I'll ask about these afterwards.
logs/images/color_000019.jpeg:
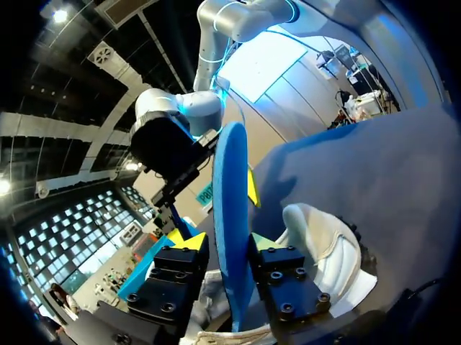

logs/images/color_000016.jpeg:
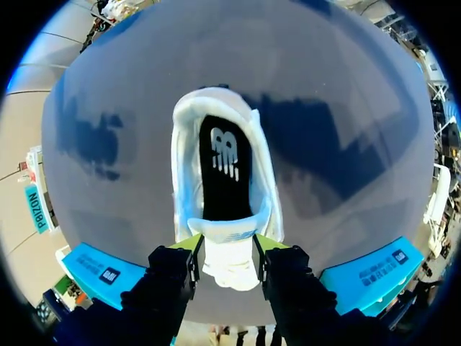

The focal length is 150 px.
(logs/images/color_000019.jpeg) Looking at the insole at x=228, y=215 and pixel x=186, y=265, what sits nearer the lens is pixel x=186, y=265.
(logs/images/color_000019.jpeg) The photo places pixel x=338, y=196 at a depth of 21 centimetres.
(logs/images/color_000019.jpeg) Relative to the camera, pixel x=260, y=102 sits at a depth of 200 centimetres.
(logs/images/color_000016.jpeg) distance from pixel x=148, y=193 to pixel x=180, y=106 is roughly 20 centimetres
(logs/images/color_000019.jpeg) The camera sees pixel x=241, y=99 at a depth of 199 centimetres.
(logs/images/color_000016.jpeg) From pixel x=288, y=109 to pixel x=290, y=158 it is 7 centimetres.
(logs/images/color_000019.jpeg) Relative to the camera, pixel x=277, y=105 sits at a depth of 203 centimetres.
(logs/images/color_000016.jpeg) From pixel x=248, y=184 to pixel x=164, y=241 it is 21 centimetres.
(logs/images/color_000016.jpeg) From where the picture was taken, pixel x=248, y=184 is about 17 centimetres away.
